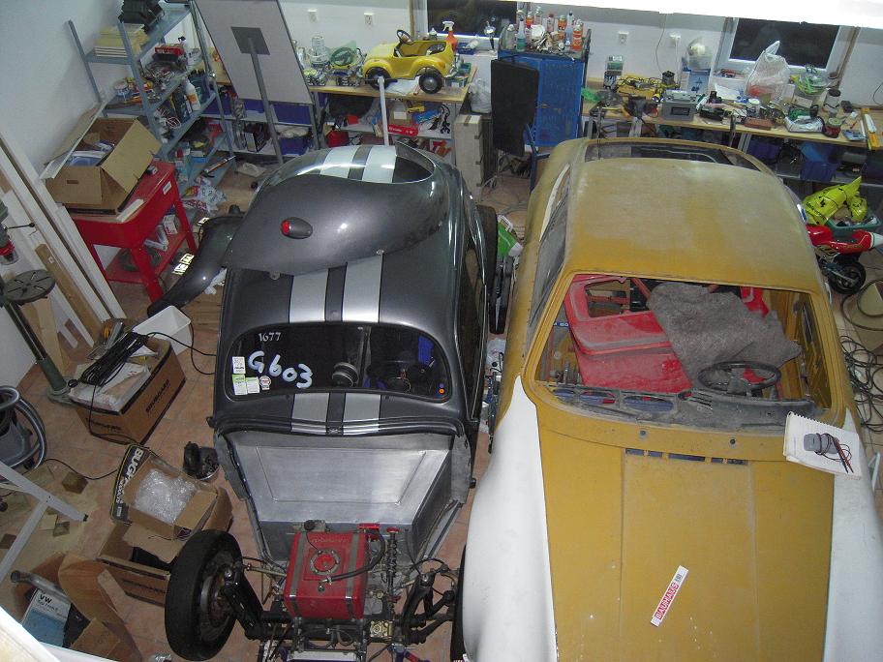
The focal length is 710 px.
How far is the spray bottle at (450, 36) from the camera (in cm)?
590.6
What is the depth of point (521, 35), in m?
5.54
